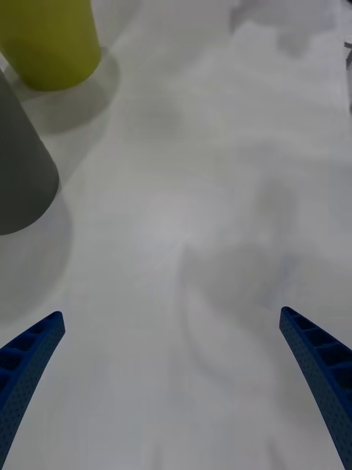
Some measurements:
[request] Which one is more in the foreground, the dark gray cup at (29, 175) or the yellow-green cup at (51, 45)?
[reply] The dark gray cup.
